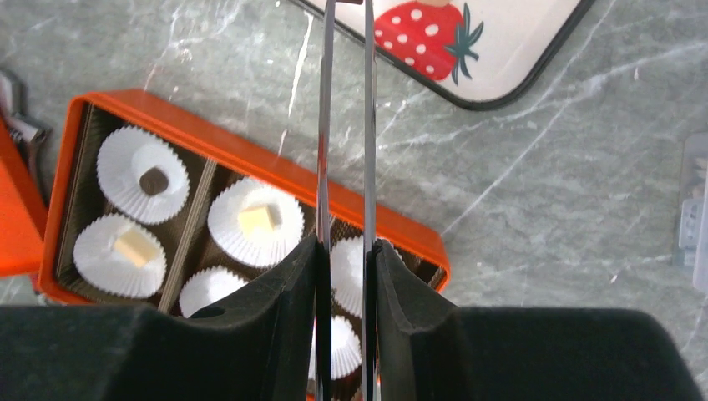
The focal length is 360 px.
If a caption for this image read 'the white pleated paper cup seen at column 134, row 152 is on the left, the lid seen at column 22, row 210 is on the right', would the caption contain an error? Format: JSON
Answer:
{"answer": "yes"}
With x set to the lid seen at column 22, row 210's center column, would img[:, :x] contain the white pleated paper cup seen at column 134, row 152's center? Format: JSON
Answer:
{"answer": "no"}
